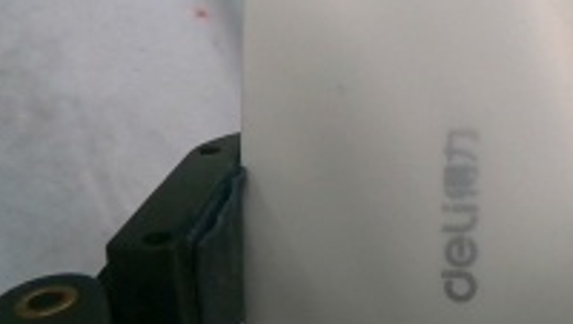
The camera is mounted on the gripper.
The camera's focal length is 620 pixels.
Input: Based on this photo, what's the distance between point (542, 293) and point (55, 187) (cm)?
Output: 14.2 cm.
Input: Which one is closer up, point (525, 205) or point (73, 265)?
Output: Point (525, 205).
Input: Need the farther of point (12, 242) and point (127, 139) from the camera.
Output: Point (127, 139).
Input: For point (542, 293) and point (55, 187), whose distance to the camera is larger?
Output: Point (55, 187).
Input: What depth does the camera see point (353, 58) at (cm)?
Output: 8.3 cm.
